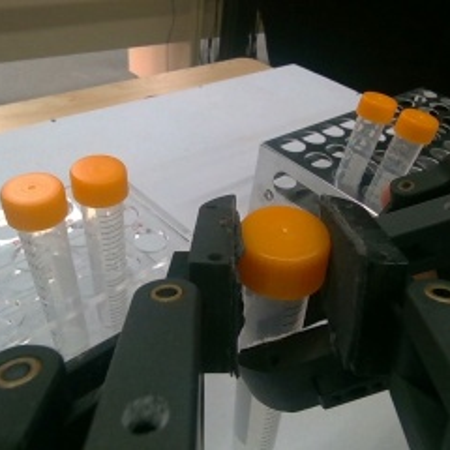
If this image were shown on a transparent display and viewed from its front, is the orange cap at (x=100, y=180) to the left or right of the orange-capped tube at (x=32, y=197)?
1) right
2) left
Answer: 1) right
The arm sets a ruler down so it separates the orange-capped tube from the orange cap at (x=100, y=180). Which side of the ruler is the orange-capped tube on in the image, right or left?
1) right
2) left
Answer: 2) left
